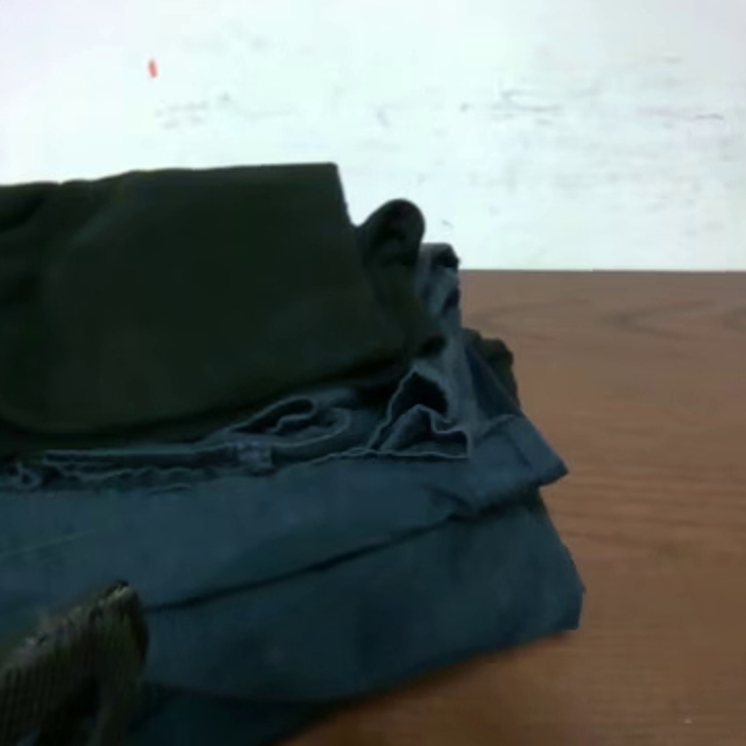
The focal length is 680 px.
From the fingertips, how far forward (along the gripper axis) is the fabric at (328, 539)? 10.8cm
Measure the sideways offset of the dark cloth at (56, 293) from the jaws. 15.8cm to the left
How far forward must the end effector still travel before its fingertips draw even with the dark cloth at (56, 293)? 17.6cm
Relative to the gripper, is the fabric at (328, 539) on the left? yes
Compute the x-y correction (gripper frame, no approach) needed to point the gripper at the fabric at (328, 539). 4.6cm to the left, 7.8cm down
